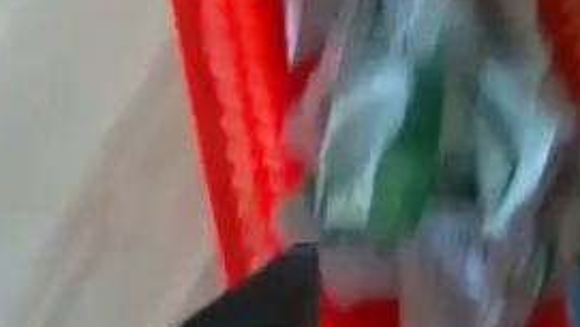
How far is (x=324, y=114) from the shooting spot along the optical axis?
7.23 inches

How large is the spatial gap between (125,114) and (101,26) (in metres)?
0.03

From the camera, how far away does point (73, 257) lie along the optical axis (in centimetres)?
21.5

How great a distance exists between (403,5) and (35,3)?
0.12 meters

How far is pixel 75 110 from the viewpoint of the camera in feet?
0.72

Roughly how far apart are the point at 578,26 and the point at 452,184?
62 millimetres

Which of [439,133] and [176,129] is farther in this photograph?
[176,129]

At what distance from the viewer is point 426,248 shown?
17.2cm

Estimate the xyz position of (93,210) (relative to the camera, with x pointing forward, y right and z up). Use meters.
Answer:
(0.216, -0.057, -0.014)

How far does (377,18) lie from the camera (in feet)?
0.61

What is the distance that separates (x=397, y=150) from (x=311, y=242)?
30mm

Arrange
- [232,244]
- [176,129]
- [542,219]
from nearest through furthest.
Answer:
[232,244]
[542,219]
[176,129]

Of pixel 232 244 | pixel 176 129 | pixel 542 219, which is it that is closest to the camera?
pixel 232 244

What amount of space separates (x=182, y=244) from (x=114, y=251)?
20 mm

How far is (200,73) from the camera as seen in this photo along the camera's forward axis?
16.0cm

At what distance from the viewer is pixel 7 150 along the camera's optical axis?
0.22 metres

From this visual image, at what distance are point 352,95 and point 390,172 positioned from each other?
22 millimetres

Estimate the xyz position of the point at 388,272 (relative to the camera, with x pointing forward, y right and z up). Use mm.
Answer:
(177, 26, -28)

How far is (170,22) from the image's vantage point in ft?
0.72

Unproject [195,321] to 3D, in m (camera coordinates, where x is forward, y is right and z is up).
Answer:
(0.082, -0.010, -0.018)

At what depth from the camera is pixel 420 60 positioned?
0.17 meters

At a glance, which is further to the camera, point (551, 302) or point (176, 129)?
point (176, 129)
